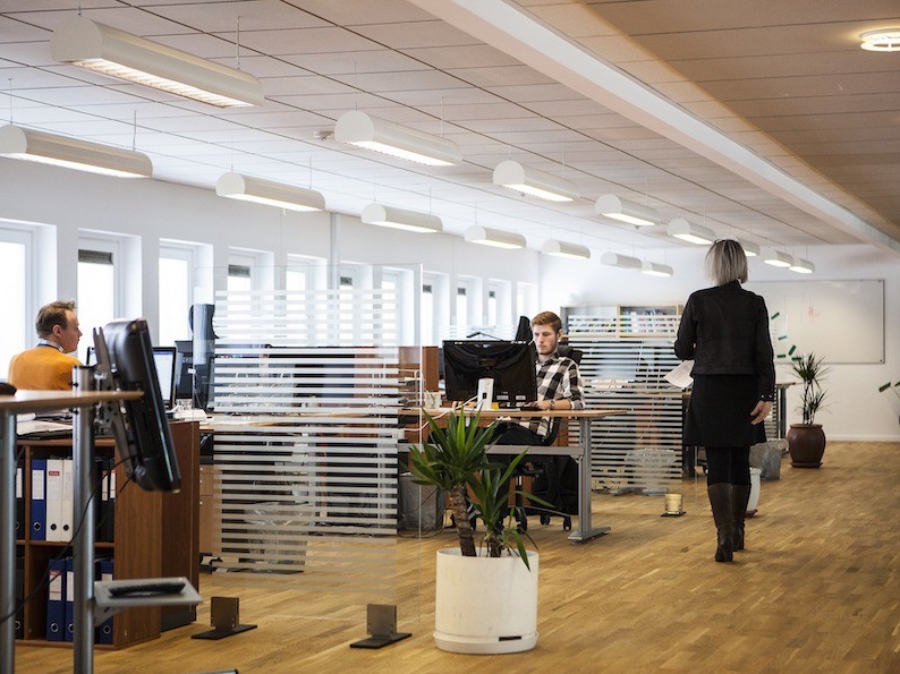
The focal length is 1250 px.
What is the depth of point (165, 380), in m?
6.980
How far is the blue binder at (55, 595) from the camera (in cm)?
475.4
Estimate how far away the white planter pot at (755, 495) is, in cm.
868.0
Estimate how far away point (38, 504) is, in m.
4.770
